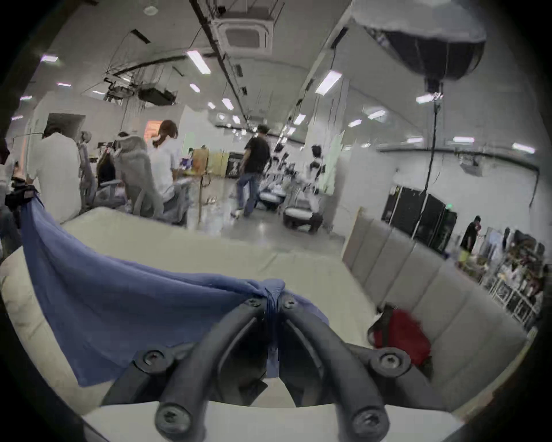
**Question:** Report the depth value at point (311, 219). Measure in m. Reply in plain English.
**Answer:** Maybe 2.78 meters.

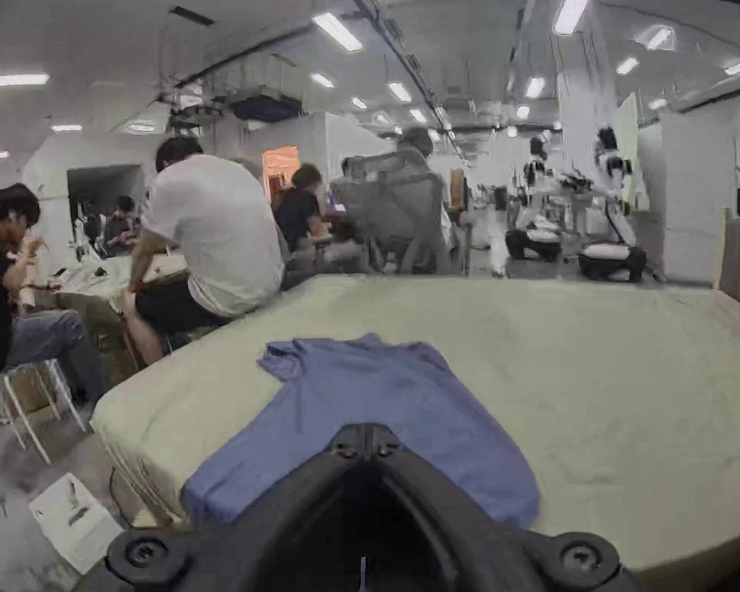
**Question:** Report the depth value at point (399, 265). Measure in m. Reply in plain English.
**Answer:** Maybe 1.41 meters.

